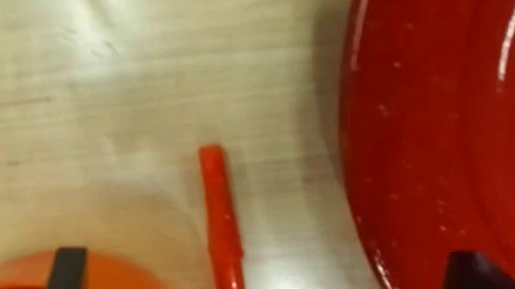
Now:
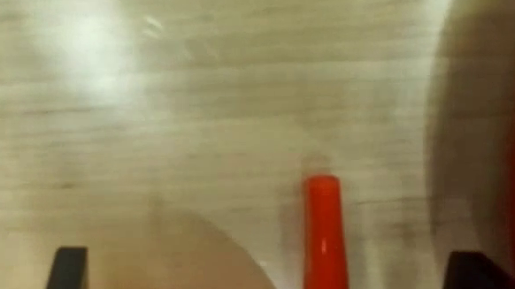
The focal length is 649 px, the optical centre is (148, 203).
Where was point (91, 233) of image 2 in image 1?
[35, 201]
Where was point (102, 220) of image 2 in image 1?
[43, 189]
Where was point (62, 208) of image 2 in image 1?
[11, 180]
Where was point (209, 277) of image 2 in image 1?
[132, 230]
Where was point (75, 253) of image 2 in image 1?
on the gripper
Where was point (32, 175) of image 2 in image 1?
out of view
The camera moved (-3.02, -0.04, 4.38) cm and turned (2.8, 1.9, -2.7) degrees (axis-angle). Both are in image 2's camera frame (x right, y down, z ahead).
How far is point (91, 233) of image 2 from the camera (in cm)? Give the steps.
Same point in image 1: (35, 201)
Lens distortion: small
With the camera's turn undone = (35, 201) rotated by (-2.8, -1.9, 2.7) degrees = (12, 227)
Shift in x = 12 - 91 = -79 px
Pixels from centre = 12 - 148 = -136 px
Depth = (focal length * move right - pixels from centre * move ahead) / shift = (649 * (-3.02) - (-136) * 4.38) / (-79) = (-1959.98 - (-595.68)) / (-79) = -1364.3 / (-79) = 17.3 cm
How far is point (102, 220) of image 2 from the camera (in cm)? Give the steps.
Same point in image 1: (43, 189)
Lens distortion: small
With the camera's turn undone = (43, 189) rotated by (-2.8, -1.9, 2.7) degrees = (21, 215)
Shift in x = 21 - 102 = -81 px
Pixels from centre = 21 - 148 = -127 px
Depth = (focal length * move right - pixels from centre * move ahead) / shift = (649 * (-3.02) - (-127) * 4.38) / (-81) = (-1959.98 - (-556.26)) / (-81) = -1403.72 / (-81) = 17.3 cm
